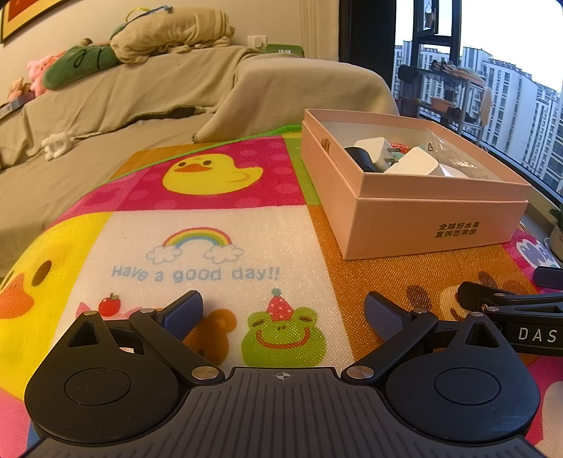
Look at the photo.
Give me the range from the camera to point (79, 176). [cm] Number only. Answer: 51.8
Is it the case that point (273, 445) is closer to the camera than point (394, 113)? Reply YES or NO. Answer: YES.
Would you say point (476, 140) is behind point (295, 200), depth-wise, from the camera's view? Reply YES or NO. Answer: YES.
